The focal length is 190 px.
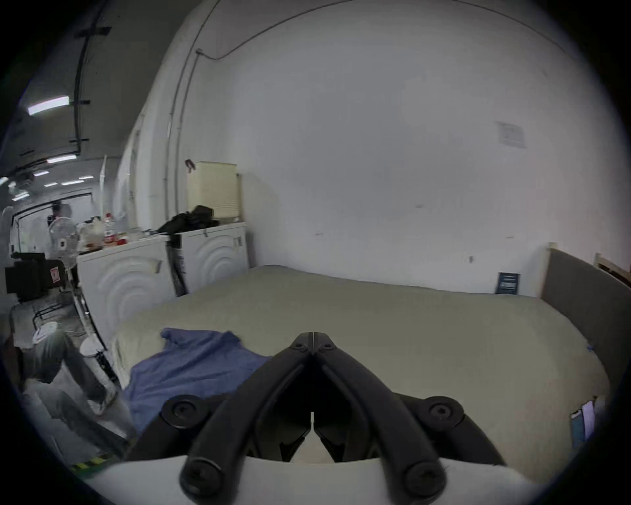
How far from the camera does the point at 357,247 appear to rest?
1145 mm

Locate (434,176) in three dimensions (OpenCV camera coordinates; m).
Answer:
(0.666, -0.425, 0.851)

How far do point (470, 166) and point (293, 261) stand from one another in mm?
1336

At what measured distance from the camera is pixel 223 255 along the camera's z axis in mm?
1216

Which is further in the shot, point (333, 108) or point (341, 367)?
point (333, 108)

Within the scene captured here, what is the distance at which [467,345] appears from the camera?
440 mm

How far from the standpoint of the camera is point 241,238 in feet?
4.47

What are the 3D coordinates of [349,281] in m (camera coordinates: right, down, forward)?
(0.199, 0.170, 1.076)

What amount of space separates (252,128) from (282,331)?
1.58 meters

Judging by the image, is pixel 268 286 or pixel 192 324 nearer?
pixel 192 324

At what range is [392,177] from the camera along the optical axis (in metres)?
0.96

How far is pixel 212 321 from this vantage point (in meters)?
0.65

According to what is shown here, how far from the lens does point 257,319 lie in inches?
26.94

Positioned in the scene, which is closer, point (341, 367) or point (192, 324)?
point (341, 367)

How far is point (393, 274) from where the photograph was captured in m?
1.07

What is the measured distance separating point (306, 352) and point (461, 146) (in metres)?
1.24

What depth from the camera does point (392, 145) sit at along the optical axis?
916mm

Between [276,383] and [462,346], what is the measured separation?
0.68m

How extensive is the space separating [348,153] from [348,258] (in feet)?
2.18

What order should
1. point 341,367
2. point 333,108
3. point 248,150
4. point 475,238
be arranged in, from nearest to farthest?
point 341,367 → point 475,238 → point 333,108 → point 248,150

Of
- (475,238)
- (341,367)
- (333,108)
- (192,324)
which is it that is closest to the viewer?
(341,367)

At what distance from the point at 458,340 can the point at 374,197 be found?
85.6 centimetres

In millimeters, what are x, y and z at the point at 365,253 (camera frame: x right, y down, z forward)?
(307, 3, 1130)
